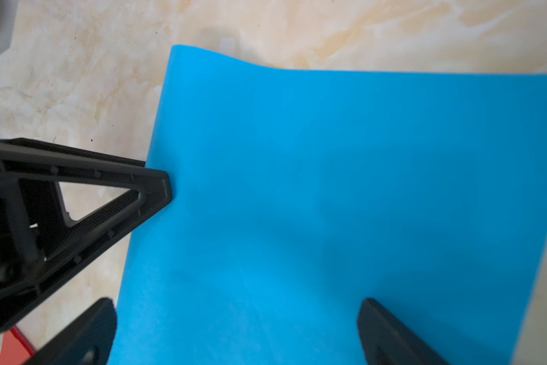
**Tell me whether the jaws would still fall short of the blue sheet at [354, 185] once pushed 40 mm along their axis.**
No.

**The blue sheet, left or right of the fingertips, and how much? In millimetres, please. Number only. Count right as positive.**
+46

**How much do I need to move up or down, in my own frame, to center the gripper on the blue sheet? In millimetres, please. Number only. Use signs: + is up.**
+39

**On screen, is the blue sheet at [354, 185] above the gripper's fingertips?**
Yes.

